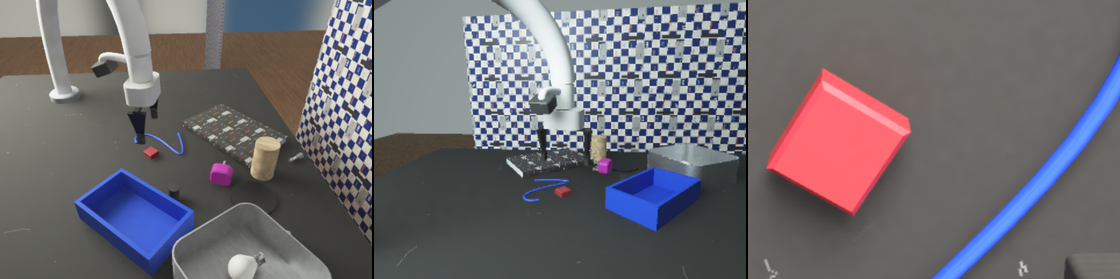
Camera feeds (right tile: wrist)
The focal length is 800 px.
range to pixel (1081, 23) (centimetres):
20.3
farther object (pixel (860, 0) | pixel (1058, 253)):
pixel (1058, 253)
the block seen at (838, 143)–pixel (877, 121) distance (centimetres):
1.1
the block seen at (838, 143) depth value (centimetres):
19.4
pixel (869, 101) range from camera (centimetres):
19.8
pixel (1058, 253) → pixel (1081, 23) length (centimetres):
6.5
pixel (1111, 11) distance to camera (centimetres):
20.2
